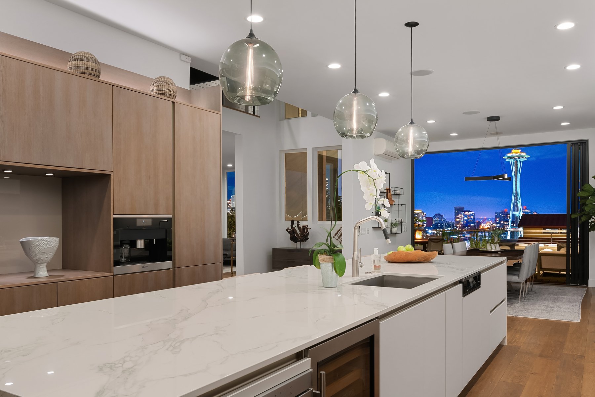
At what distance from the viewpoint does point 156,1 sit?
3.21m

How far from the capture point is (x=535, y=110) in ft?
20.7

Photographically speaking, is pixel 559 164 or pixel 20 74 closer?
pixel 20 74

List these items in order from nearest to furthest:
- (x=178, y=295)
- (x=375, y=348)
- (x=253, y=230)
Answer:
(x=375, y=348) < (x=178, y=295) < (x=253, y=230)

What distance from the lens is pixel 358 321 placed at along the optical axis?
156 centimetres

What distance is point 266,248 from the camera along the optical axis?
815cm

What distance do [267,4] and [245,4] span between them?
0.54 ft

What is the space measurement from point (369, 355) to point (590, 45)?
12.3 feet

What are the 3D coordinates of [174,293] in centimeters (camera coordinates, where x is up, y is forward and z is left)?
(-43, 207, 56)

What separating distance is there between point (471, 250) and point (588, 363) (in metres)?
3.25

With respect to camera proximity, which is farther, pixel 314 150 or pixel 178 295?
pixel 314 150

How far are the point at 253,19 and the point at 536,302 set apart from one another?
547cm

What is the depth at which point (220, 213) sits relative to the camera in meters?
4.18

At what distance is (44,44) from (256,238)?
5.10m

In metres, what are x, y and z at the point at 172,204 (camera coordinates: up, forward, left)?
(-0.05, 3.70, 1.02)

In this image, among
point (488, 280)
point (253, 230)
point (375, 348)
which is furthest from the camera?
point (253, 230)

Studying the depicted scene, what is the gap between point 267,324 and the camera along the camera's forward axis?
1486 mm

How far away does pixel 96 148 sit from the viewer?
3137mm

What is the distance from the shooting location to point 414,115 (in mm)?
6648

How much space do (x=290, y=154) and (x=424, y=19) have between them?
5.22 metres

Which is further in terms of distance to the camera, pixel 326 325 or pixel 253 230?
pixel 253 230

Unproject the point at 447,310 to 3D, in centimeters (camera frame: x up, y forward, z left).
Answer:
(-62, 253, -83)

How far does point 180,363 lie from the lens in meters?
1.10
